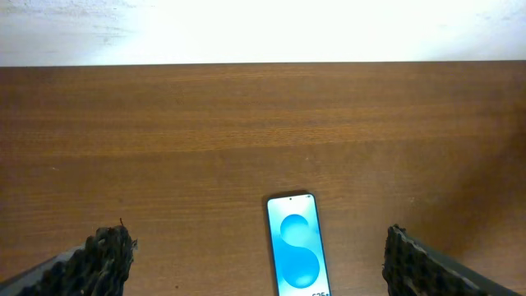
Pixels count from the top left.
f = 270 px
### How far back from the lens is the phone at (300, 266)? Report lengths in cm. A rough figure will do.
Around 39 centimetres

### The phone — how much sideways and how much up or down to line up? Report lengths in cm. A rough figure will do.
Right by 5 centimetres, down by 25 centimetres

